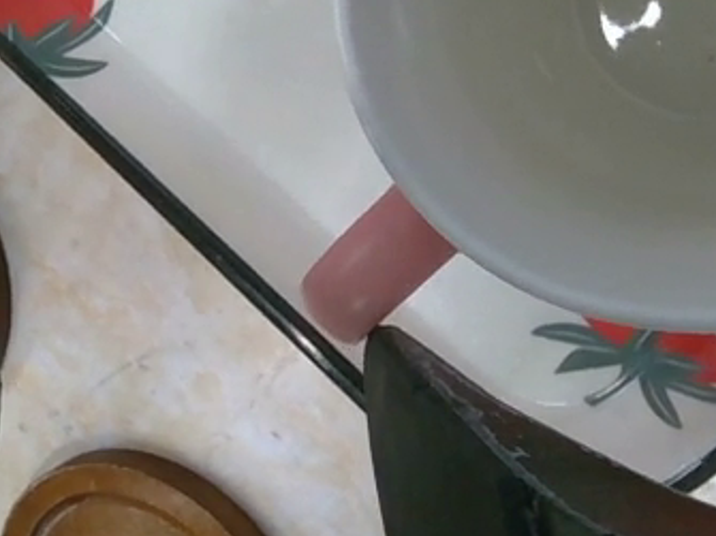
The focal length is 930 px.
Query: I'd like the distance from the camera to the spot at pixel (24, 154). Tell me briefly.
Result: Estimated at 271 mm.
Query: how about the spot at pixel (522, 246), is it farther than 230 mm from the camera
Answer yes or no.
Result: No
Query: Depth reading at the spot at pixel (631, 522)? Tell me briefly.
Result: Roughly 80 mm.
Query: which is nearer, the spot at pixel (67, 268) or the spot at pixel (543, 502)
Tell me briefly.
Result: The spot at pixel (543, 502).
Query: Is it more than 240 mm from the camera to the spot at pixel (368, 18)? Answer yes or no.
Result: No
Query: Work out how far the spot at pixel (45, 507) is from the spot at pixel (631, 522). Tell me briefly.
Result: I'd say 244 mm.
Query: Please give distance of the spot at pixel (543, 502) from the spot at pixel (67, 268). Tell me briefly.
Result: Just about 218 mm.
